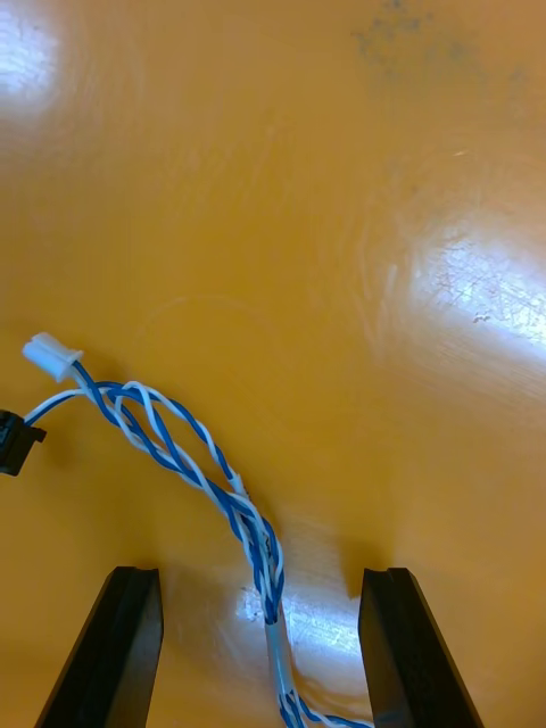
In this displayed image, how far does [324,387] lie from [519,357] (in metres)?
0.04

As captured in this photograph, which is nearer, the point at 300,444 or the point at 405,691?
the point at 405,691

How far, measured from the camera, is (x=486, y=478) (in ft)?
0.33

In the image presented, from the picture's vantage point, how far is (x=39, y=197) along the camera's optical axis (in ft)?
0.27

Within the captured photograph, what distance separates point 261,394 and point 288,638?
0.213 ft

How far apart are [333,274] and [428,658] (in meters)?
0.07

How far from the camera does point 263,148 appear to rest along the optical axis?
0.268 ft

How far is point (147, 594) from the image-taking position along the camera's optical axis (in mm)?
92

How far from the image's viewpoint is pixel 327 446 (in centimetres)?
9.8

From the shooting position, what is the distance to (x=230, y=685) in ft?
0.38

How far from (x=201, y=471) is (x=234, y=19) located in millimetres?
86

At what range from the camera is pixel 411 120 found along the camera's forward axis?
81mm

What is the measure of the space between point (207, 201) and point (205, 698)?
0.12 metres

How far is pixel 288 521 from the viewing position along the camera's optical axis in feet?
0.34

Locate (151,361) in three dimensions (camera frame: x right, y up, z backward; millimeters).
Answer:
(-23, 1, -91)

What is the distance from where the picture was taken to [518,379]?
0.10m

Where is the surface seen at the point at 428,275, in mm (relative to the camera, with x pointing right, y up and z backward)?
(33, 17, -89)

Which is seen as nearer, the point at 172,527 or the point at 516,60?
the point at 516,60

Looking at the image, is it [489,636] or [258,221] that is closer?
[258,221]

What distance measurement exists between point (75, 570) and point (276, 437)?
57mm

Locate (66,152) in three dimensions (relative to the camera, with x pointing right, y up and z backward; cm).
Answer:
(-3.6, 3.8, -8.1)
